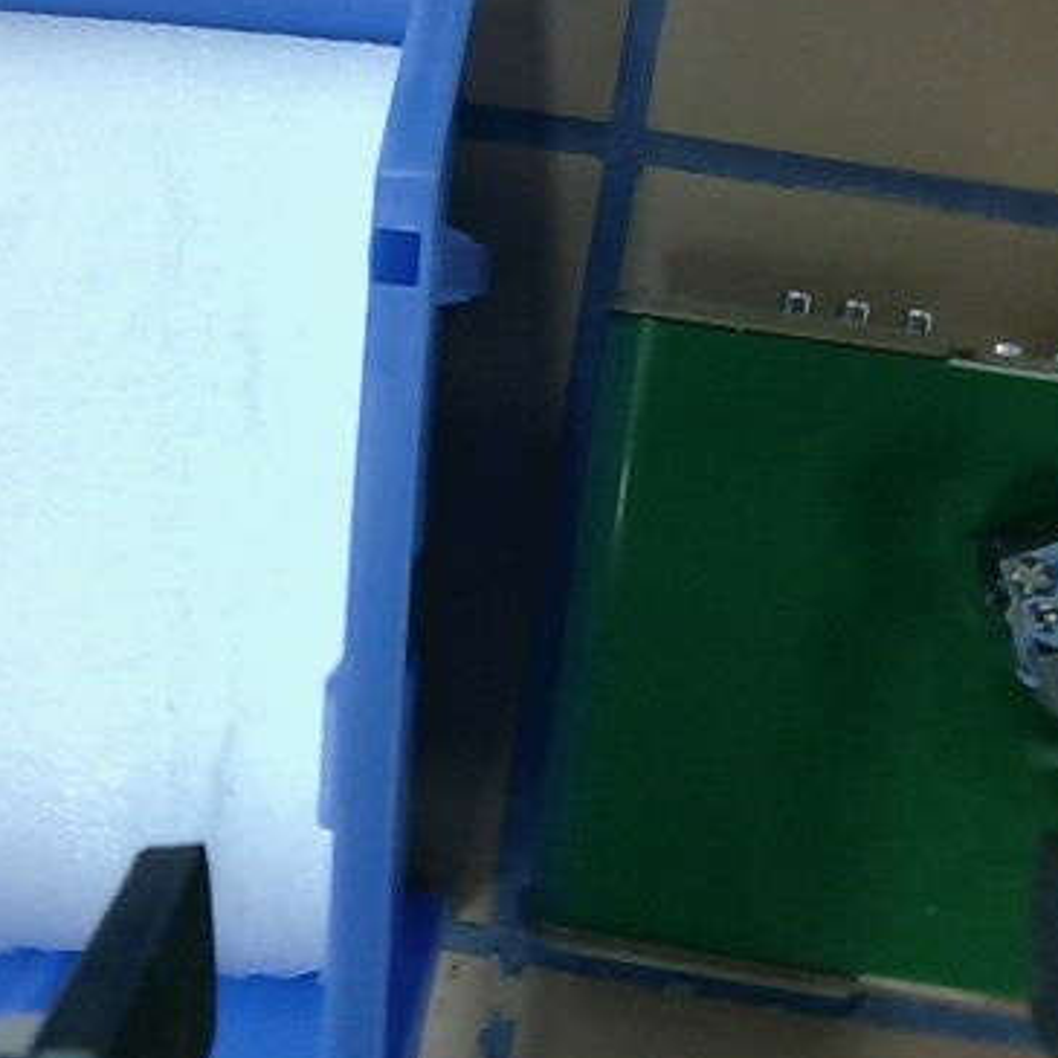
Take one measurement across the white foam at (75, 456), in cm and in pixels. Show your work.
Actual size: about 25.5 cm
Opposite edges: (35, 947), (112, 23)
Size in pixels = sqrt((112 - 35)^2 + (947 - 23)^2) = 927 px
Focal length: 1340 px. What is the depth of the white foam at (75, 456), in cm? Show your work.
Distance from the camera = focal length * actual size / size in pixels = 1340 * 25.5 / 927 = 36.9 cm
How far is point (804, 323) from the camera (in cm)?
31.3
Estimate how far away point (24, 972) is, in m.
0.370
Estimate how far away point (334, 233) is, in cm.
35.6
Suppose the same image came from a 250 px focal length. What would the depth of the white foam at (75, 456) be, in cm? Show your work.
Distance from the camera = focal length * actual size / size in pixels = 250 * 25.5 / 927 = 6.9 cm
